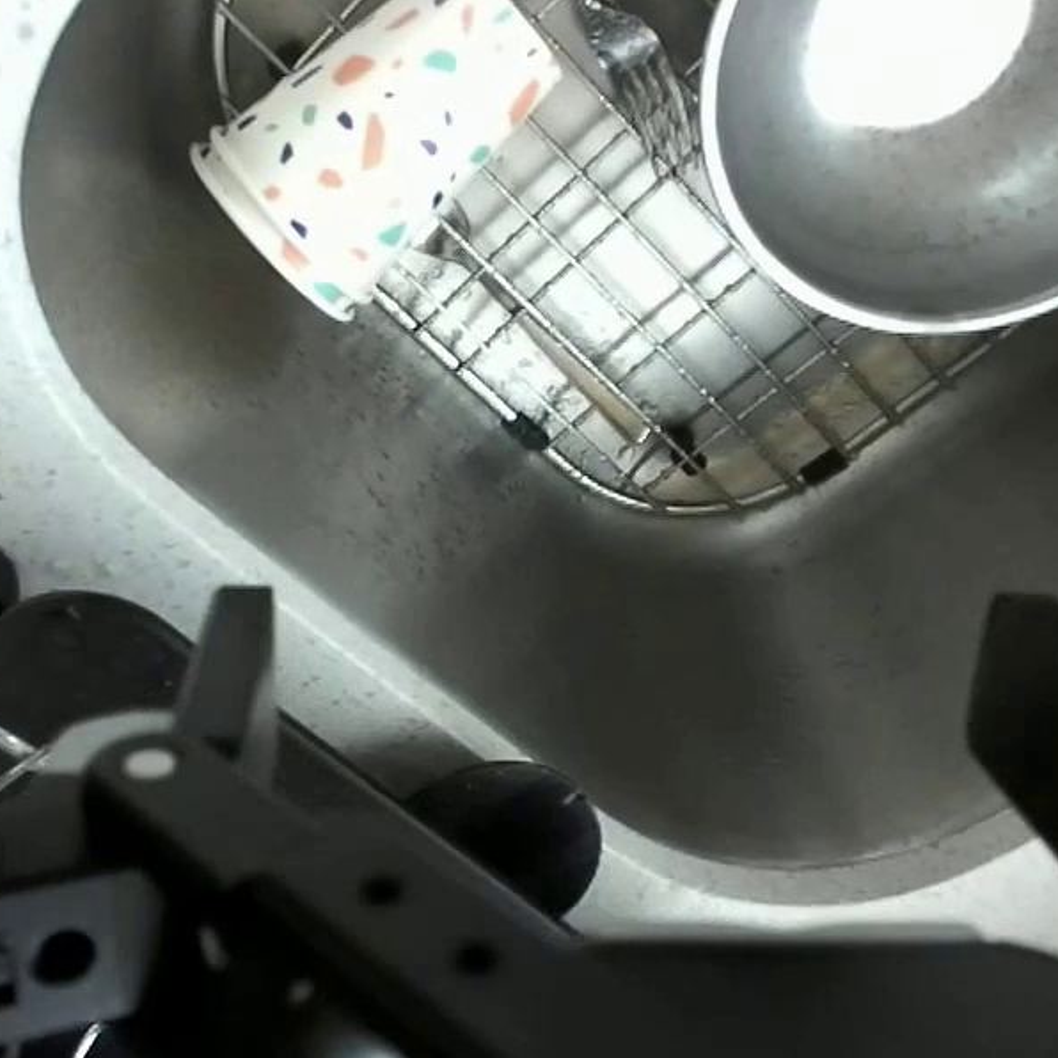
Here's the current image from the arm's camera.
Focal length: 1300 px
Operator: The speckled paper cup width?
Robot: ~2.8 inches
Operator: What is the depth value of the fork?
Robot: ~20.3 inches
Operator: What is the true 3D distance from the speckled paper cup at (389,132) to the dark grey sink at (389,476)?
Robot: ~5.1 inches
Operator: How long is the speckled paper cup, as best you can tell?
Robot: ~4.8 inches
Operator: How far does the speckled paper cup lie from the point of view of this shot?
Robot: ~17.8 inches
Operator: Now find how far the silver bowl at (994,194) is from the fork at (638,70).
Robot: ~5.7 inches
